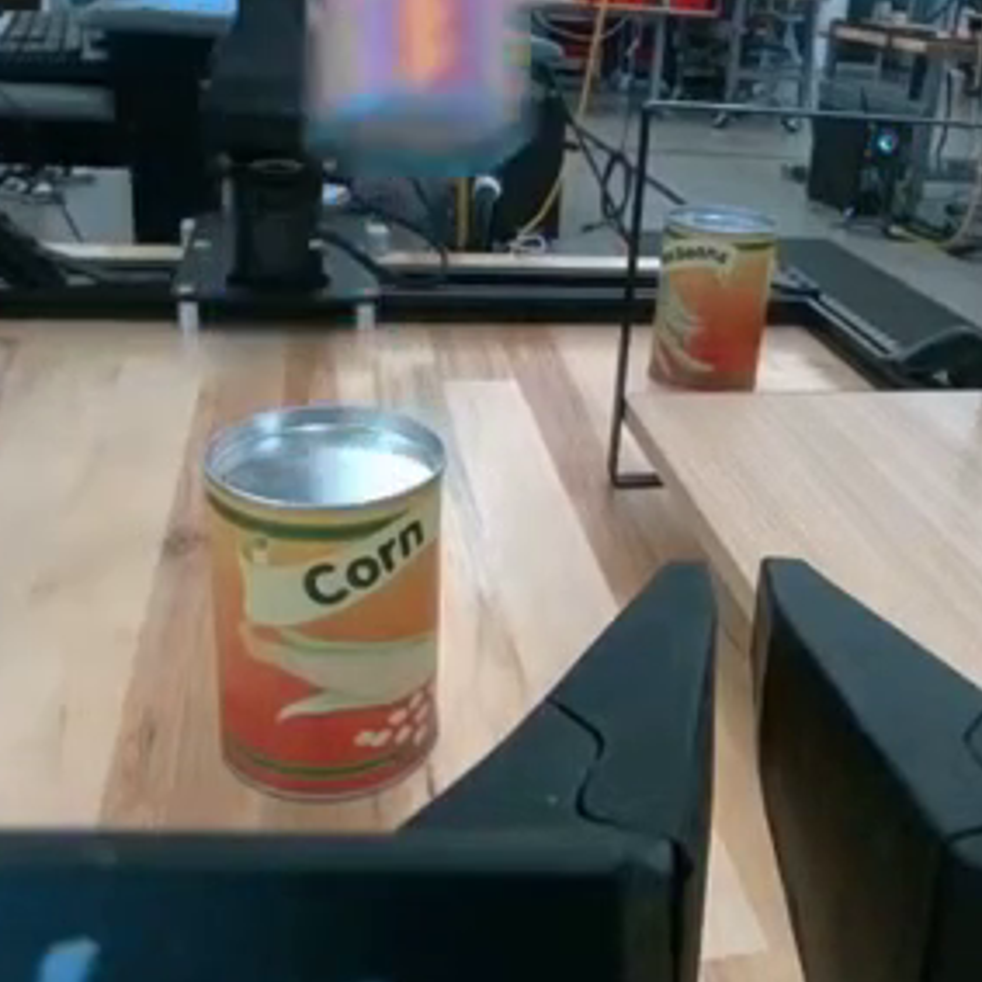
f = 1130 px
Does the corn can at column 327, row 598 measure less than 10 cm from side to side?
yes
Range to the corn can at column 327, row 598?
30.4 cm
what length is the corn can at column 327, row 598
11.3 cm
